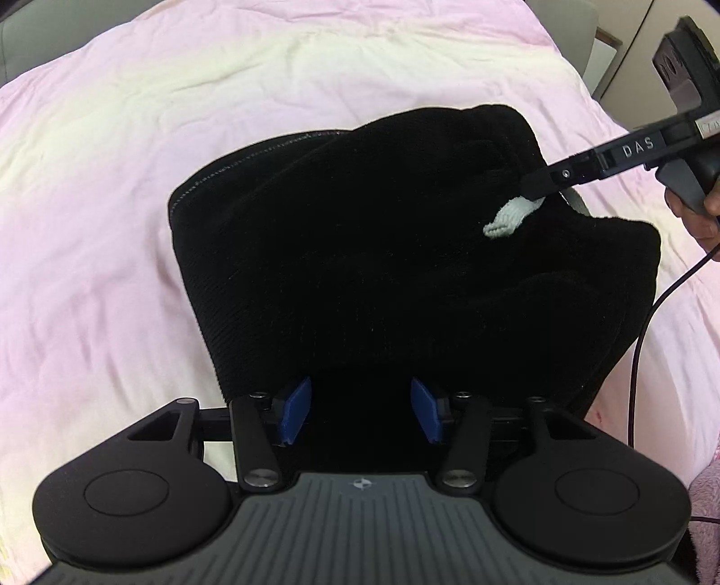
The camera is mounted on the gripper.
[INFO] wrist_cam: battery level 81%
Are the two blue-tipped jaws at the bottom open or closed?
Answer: Open
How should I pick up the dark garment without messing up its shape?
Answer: Slide both hands underneath and lift it gently from both sides so it stays together.
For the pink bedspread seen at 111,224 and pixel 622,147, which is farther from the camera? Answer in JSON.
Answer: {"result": "pink bedspread seen at 111,224"}
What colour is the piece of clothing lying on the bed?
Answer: Black
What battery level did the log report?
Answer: The log reported a battery level of 81%.
